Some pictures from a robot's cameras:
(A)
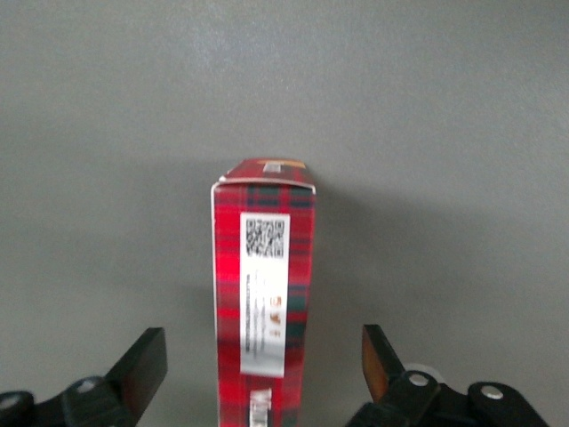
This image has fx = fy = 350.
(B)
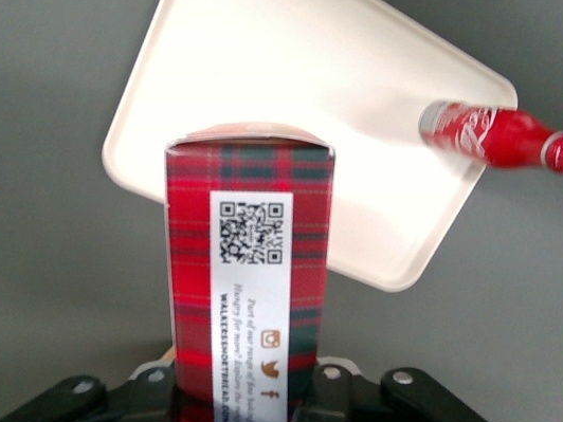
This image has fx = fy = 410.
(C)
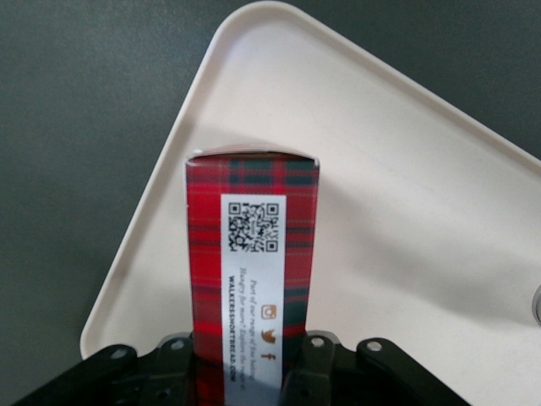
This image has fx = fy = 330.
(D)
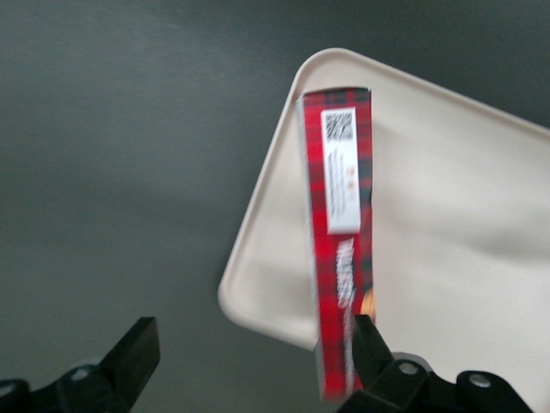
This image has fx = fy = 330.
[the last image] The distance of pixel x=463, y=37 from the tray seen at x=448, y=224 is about 161 mm.
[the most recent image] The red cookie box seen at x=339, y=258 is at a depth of 207 mm.
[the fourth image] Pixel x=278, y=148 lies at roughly 302 mm from the camera.
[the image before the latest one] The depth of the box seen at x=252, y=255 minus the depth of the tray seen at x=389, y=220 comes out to -114 mm.
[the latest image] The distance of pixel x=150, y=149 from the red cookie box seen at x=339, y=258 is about 204 mm.
